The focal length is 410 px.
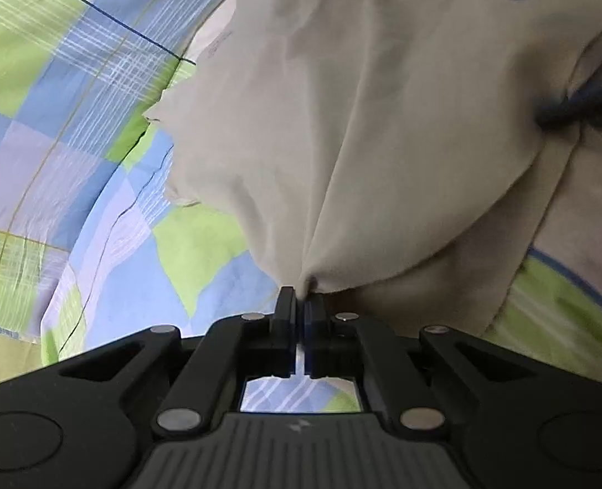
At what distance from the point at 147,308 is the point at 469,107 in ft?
0.99

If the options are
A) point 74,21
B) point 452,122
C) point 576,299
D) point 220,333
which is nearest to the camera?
point 220,333

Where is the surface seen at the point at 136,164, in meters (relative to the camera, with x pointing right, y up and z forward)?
(-0.215, 0.100, 0.505)

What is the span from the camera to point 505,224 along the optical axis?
0.15 metres

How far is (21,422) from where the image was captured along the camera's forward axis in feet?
0.17

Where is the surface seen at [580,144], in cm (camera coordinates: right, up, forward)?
(11.5, 3.8, 13.8)

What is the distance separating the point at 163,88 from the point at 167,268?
1.017ft

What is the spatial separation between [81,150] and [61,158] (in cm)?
3.1

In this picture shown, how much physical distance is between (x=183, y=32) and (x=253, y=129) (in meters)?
0.31

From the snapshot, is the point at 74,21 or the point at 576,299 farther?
the point at 74,21

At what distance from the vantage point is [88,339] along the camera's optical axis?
1.419ft

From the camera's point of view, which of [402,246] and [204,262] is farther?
[204,262]

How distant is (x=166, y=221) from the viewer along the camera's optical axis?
0.39m

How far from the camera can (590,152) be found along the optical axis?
0.14 m

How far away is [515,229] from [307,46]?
217mm

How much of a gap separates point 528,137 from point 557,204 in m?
0.03

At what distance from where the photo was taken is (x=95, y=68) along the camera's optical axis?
46.3cm

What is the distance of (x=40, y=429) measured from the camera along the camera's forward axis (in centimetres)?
5.3

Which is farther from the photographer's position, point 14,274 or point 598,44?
point 14,274

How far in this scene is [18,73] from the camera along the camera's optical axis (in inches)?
16.01

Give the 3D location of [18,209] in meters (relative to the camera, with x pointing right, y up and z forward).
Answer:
(-0.413, 0.041, 0.504)

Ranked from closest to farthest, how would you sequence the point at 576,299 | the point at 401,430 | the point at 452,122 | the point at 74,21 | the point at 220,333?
1. the point at 401,430
2. the point at 220,333
3. the point at 576,299
4. the point at 452,122
5. the point at 74,21

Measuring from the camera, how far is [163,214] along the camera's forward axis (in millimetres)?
393
